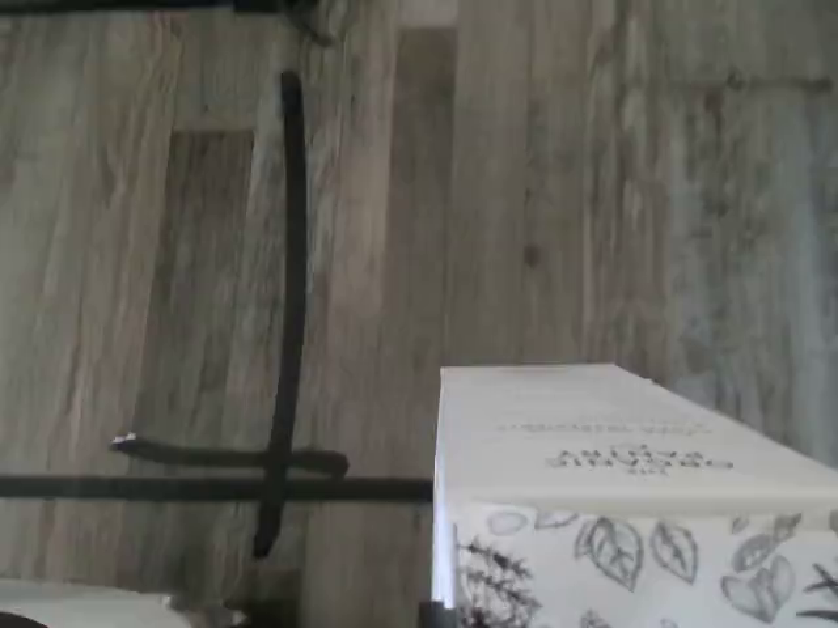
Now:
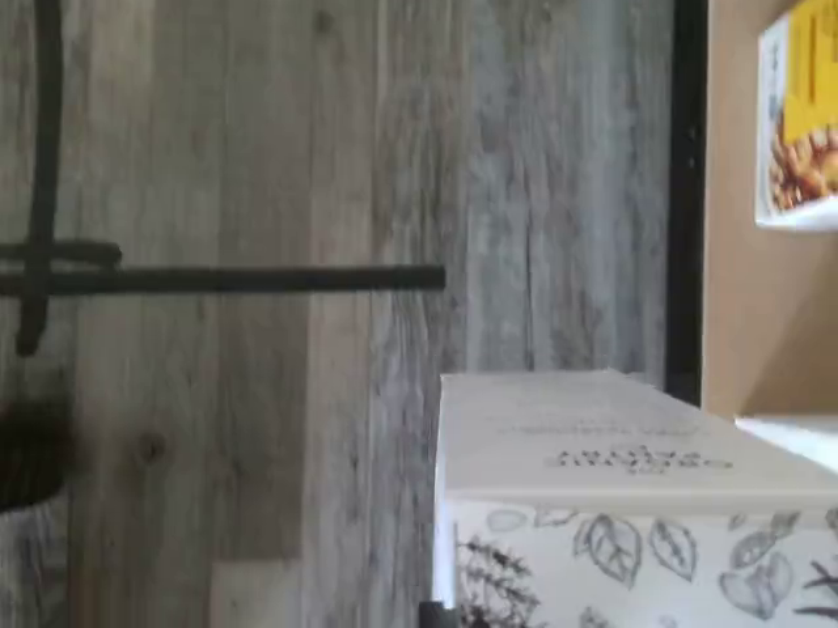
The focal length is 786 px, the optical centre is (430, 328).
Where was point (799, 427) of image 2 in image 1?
out of view
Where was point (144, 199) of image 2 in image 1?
[370, 414]
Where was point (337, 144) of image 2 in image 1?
hidden
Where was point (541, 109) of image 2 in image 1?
[748, 332]
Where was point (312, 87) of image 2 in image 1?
[523, 312]
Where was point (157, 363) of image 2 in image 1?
[375, 570]
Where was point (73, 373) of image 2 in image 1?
[300, 576]
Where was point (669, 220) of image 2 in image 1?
out of view
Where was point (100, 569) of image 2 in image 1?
out of view
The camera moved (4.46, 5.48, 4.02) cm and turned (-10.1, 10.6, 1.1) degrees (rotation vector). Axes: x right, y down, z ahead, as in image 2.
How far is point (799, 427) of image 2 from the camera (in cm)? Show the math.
Match in image 1: out of view, so can't triangulate
Depth by eye ≈ 45.1 cm
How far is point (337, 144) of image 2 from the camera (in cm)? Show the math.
Match in image 1: hidden, so can't triangulate
Depth by eye ≈ 59.8 cm
